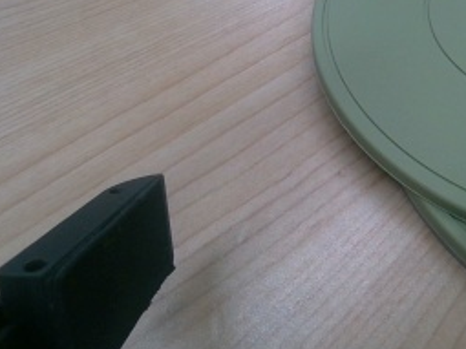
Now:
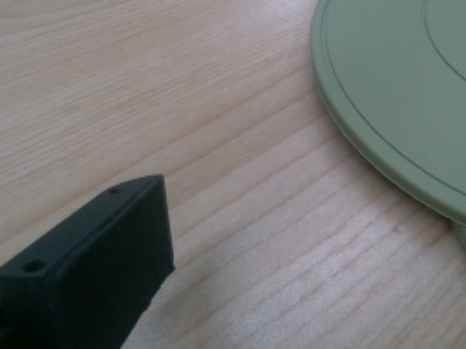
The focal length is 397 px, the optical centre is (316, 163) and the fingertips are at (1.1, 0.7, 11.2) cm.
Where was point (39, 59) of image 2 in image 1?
[10, 37]
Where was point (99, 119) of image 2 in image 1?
[67, 88]
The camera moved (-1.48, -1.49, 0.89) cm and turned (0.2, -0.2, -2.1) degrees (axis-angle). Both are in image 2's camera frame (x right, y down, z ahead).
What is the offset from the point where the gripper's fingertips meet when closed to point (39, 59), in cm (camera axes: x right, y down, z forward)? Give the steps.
Match in image 1: (10, 37)
Lens distortion: small
Without the rotation = (10, 37) rotated by (-0.2, 0.2, 2.1) degrees = (17, 28)
Shift in y = 28 − 59 = -31 px
Pixels from centre = 28 − 163 = -135 px
Depth = (focal length × move down − pixels from centre × move ahead) ÷ shift = (397 × (-1.49) − (-135) × 0.89) ÷ (-31) = (-591.53 − (-120.15)) ÷ (-31) = -471.38 ÷ (-31) = 15.2 cm
Right of the camera = (x − centre x) × depth ÷ focal length = (39 − 316) × 15.2 ÷ 397 = -10.6 cm
Down from the camera = (y − centre y) × depth ÷ focal length = (59 − 163) × 15.2 ÷ 397 = -4.0 cm
Offset = (right, down, depth) − fingertips = (-10.6, -4.0, 15.2) − (1.1, 0.7, 11.2) = (-11.7, -4.7, 4.0) cm
Between the fingers? no
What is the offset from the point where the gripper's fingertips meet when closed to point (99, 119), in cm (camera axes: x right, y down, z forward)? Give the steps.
Match in image 1: (67, 88)
Lens distortion: small
Without the rotation = (67, 88) rotated by (-0.2, 0.2, 2.1) degrees = (72, 81)
Shift in y = 81 − 119 = -38 px
Pixels from centre = 81 − 163 = -82 px
Depth = (focal length × move down − pixels from centre × move ahead) ÷ shift = (397 × (-1.49) − (-82) × 0.89) ÷ (-38) = (-591.53 − (-72.98)) ÷ (-38) = -518.55 ÷ (-38) = 13.6 cm
Right of the camera = (x − centre x) × depth ÷ focal length = (99 − 316) × 13.6 ÷ 397 = -7.4 cm
Down from the camera = (y − centre y) × depth ÷ focal length = (119 − 163) × 13.6 ÷ 397 = -1.5 cm
Offset = (right, down, depth) − fingertips = (-7.4, -1.5, 13.6) − (1.1, 0.7, 11.2) = (-8.5, -2.2, 2.4) cm
Between the fingers? no
